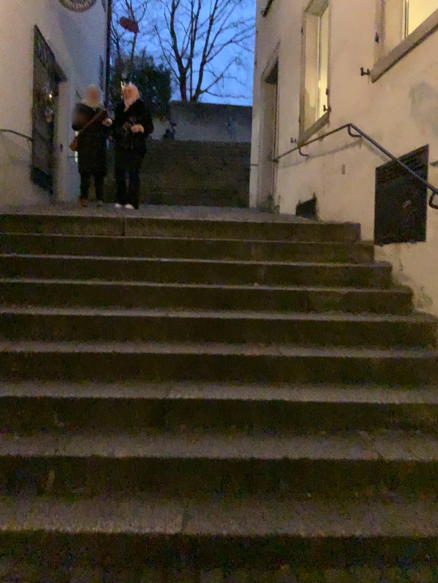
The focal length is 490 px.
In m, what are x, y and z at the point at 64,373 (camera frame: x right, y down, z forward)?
(-0.84, 0.48, 2.66)

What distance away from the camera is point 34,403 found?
247 centimetres

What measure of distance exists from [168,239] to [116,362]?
147 cm

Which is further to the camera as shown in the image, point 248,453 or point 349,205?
point 349,205

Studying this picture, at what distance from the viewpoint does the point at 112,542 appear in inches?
71.8

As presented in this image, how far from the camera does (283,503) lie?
2008 millimetres

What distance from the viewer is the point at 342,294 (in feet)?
11.3

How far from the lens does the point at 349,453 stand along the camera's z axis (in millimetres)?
2207

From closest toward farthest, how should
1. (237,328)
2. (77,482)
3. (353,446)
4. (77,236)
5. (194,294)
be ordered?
(77,482) < (353,446) < (237,328) < (194,294) < (77,236)

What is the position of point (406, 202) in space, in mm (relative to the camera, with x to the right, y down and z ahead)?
(1293, -568, 3350)

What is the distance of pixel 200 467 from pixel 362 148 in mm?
3072

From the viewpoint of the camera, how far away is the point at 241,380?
2.62 m

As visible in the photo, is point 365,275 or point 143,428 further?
point 365,275

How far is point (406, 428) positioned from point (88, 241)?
8.79 ft

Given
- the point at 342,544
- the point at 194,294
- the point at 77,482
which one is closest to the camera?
the point at 342,544

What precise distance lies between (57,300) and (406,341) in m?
2.27

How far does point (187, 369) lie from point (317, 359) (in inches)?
29.4

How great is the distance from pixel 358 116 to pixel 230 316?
7.67ft

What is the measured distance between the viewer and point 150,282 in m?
3.42

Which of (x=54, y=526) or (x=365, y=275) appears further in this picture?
(x=365, y=275)

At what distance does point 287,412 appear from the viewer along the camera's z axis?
2461 millimetres

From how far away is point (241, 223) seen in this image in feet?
13.8

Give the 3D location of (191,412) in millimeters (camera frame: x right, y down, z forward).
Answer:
(-133, 639, 2443)
